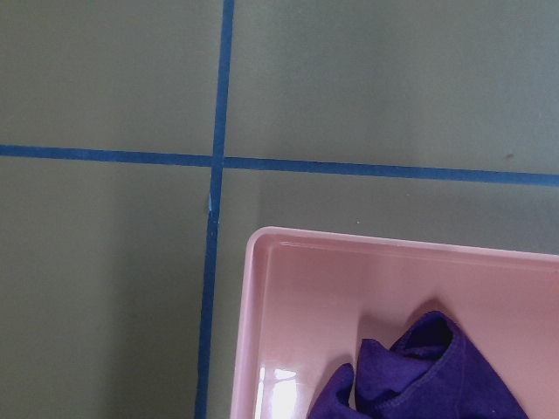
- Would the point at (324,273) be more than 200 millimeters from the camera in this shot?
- Yes.
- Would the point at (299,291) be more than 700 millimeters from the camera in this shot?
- No.
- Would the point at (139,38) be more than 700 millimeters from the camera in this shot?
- No.
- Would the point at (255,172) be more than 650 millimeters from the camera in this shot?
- No.
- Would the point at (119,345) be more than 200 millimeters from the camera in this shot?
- Yes.
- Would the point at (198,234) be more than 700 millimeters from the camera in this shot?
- No.
